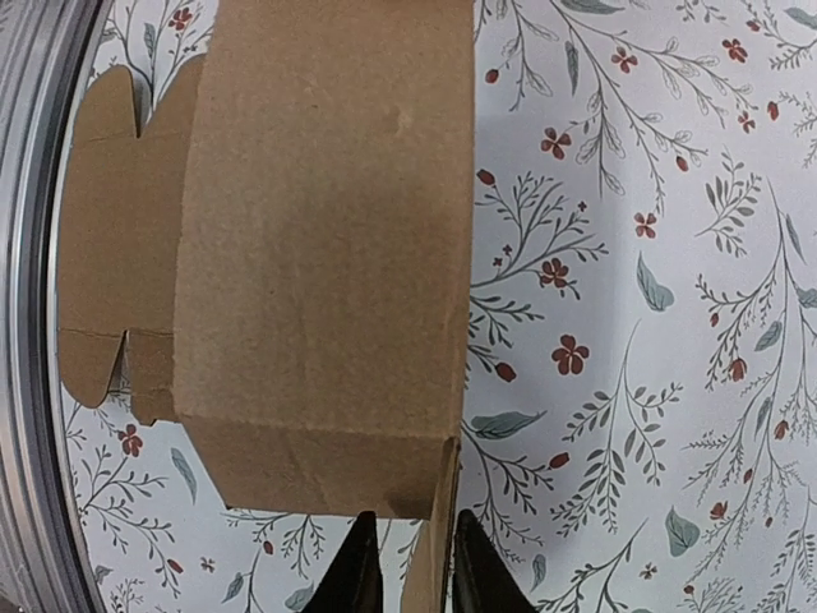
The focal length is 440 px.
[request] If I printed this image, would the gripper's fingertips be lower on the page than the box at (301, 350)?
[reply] yes
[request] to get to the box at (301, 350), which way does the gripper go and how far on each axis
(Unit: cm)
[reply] left: 2.2 cm, up: 4.6 cm, forward: 0.6 cm
